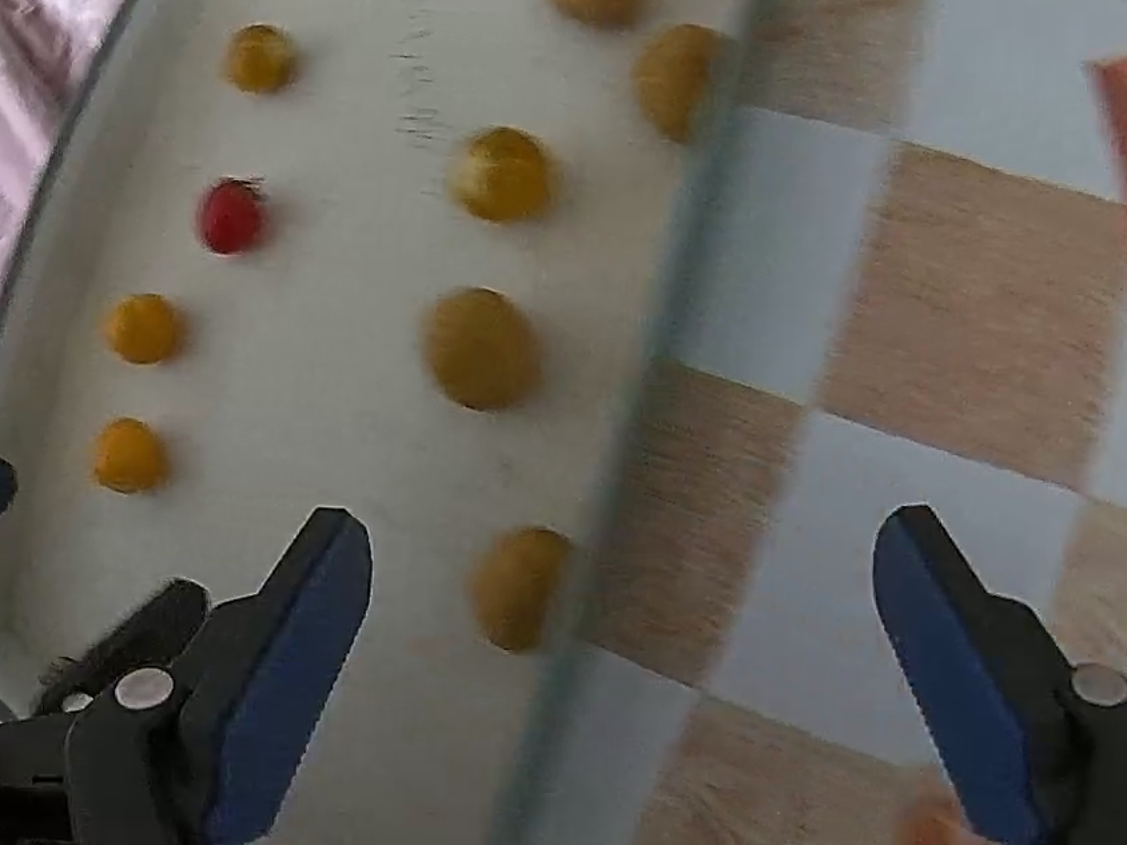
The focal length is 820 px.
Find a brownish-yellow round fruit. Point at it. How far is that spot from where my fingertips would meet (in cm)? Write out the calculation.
Where the fingertips would meet: at (626, 532), depth ≈ 12.9 cm
Brownish-yellow round fruit: at (480, 339), depth ≈ 17.3 cm
Ahead = object depth - fingertip depth = 17.3 - 12.9 = 4.4 cm
Right of the fingertips ≈ -3.1 cm
Down from the fingertips ≈ -3.0 cm
Total distance = √(ahead² + right² + down²) = √(4.4² + (-3.1)² + (-3.0)²) = 6.2 cm
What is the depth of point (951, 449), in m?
0.16
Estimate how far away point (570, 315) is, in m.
0.19
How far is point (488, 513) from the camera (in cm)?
18.3
